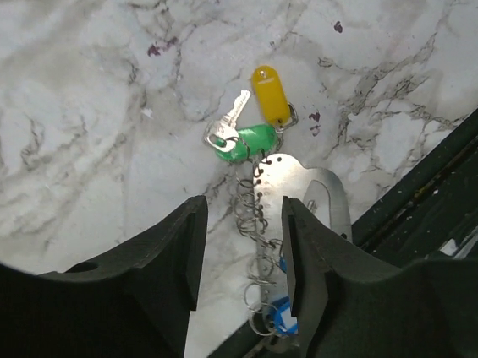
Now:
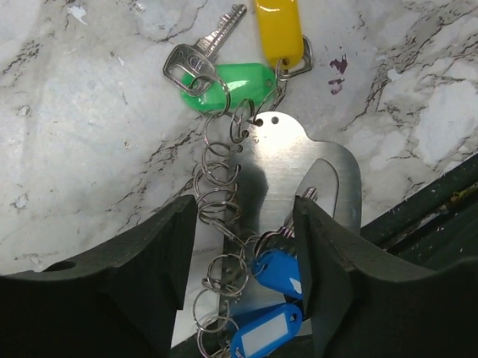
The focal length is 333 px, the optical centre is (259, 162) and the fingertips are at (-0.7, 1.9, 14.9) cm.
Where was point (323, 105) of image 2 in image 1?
[309, 144]
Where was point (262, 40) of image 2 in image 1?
[263, 110]
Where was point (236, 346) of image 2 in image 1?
[278, 322]
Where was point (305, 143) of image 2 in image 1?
[302, 171]
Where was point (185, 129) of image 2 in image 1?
[221, 174]
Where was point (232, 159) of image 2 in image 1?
[255, 189]
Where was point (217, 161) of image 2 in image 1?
[246, 192]
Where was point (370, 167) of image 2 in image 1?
[349, 181]
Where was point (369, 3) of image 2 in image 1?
[326, 75]
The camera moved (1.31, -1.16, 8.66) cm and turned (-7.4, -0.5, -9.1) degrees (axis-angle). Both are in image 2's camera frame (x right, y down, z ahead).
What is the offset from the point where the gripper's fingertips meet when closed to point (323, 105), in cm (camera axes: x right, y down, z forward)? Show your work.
Same point in image 1: (309, 144)
Lens distortion: small
Corrected for the turn = (309, 144) rotated by (7.4, 0.5, 9.1) degrees = (318, 109)
Parallax in x = 318 - 323 = -5 px, too small to triangulate
Estimated depth ~ 18.4 cm
Right of the camera = (x - centre x) * depth / focal length = (323 - 259) * 18.4 / 333 = 3.5 cm
Down from the camera = (y - centre y) * depth / focal length = (105 - 162) * 18.4 / 333 = -3.1 cm
From the fingertips = (right, down, depth) - fingertips = (3.5, -3.1, 18.4) - (-0.7, 1.9, 14.9) = (4.2, -5.0, 3.5) cm
Between the fingers? no
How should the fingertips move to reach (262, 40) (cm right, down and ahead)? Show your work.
Same point in image 1: (263, 110)
Lens distortion: small
Corrected for the turn = (263, 110) rotated by (7.4, 0.5, 9.1) degrees = (278, 67)
Parallax in y = 67 - 40 = 27 px
Pixels from centre = 67 - 162 = -95 px
Depth = (focal length * move down - pixels from centre * move ahead) / parallax = (333 * (-1.16) - (-95) * 8.66) / 27 = (-386.28 - (-822.7)) / 27 = 436.42 / 27 = 16.2 cm
Right of the camera = (x - centre x) * depth / focal length = (262 - 259) * 16.2 / 333 = 0.1 cm
Down from the camera = (y - centre y) * depth / focal length = (40 - 162) * 16.2 / 333 = -5.9 cm
From the fingertips = (right, down, depth) - fingertips = (0.1, -5.9, 16.2) - (-0.7, 1.9, 14.9) = (0.8, -7.8, 1.3) cm
Between the fingers? no
